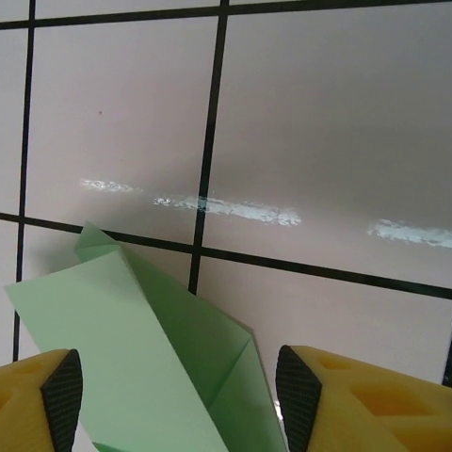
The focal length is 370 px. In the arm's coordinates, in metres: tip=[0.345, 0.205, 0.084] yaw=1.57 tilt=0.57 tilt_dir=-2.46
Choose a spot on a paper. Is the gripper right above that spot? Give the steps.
Paper: pixel (174, 380)
Going straight down, the gripper lands at: (239, 304)
Error right in the picture ≈ -0.017 m
Error up in the picture ≈ -0.022 m
Picture right, in the arm's axes = (cos(yaw), sin(yaw)) = (cos(1.57), sin(1.57)) = (0.001, 1.000)
Picture up, in the arm's axes = (-sin(yaw), cos(yaw)) = (-1.000, 0.001)
Move = error right × picture right + error up × picture up = -0.017 × (0.001, 1.000) + (-0.022) × (-1.000, 0.001) = (0.022, -0.017) m
New position = tip + move = (0.345, 0.205) + (0.022, -0.017) = (0.367, 0.188) m
Distance to move = √(0.022² + (-0.017)²) = 0.028 m
Lined up (within 0.02 m)? 0.028 ≥ 0.02, so no
